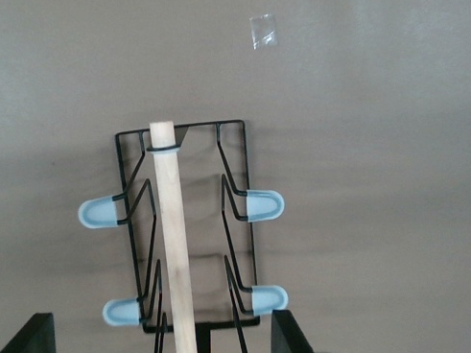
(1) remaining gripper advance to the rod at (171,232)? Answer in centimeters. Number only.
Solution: 5.9
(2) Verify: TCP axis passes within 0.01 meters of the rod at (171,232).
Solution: no
